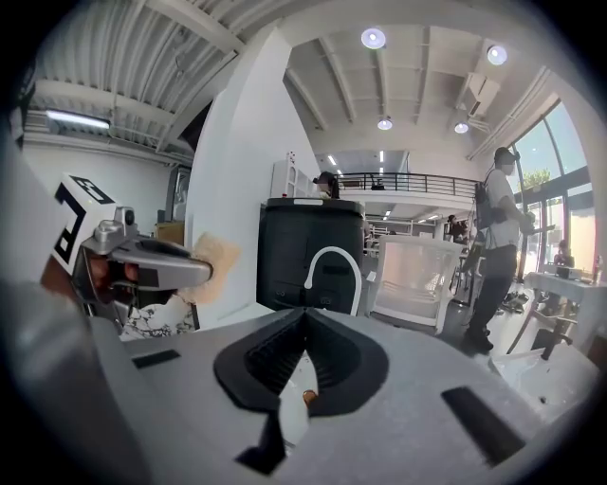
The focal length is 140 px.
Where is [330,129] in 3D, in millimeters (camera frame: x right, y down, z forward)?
(1008, -4799, 5384)

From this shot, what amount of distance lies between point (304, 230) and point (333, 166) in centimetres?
668.6

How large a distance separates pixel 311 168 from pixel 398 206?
431.3cm

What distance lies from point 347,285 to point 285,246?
1.189ft

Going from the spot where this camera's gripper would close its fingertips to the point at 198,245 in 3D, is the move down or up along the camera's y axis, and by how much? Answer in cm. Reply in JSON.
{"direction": "up", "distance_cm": 4.4}

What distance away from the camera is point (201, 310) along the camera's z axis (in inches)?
22.08

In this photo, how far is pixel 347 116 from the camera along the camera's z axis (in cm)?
467.2

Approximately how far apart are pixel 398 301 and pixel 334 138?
6.623 meters

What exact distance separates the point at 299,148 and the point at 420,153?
5.269m

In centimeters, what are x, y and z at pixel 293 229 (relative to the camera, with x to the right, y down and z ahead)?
(-6.9, -3.9, 69.4)

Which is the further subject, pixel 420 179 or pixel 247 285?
pixel 420 179

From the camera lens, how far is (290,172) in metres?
2.050

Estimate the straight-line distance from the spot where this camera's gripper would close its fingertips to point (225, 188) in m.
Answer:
0.558

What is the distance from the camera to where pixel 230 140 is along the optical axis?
47.0cm

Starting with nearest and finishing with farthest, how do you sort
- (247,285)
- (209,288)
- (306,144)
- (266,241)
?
1. (209,288)
2. (247,285)
3. (266,241)
4. (306,144)

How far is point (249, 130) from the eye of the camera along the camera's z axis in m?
0.537

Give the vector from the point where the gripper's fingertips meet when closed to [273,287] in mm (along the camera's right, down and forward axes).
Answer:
(-175, 214, 622)

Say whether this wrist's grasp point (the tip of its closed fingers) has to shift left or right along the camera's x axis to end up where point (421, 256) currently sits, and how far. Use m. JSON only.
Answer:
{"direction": "right", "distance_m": 0.619}

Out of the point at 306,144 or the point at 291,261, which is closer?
the point at 291,261

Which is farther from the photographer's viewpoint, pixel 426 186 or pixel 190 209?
pixel 426 186

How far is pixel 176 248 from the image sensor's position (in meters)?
0.141

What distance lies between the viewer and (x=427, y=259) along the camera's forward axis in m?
0.632

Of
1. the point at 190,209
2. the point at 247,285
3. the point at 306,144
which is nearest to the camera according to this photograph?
the point at 247,285

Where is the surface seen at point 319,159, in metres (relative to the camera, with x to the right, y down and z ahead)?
(0.544, -3.717, 6.281)

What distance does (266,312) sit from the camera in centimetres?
60.5

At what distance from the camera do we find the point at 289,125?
2147 millimetres

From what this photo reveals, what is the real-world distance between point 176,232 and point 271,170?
1.507 metres
